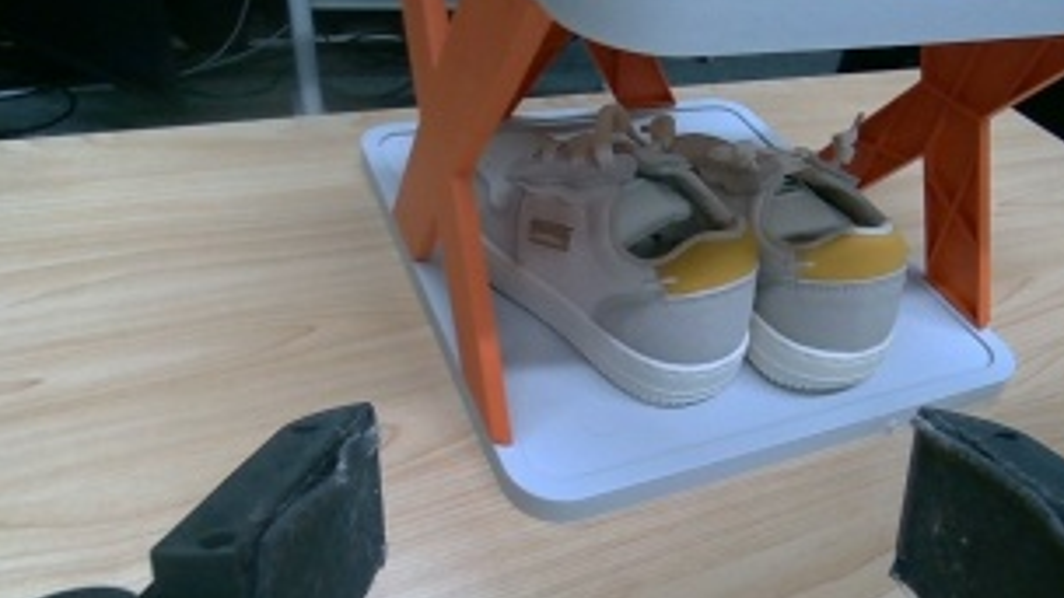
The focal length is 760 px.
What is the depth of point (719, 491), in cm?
28.2
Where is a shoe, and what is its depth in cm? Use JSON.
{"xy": [624, 257], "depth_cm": 26.4}
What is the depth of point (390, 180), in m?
0.37
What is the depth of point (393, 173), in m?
0.38
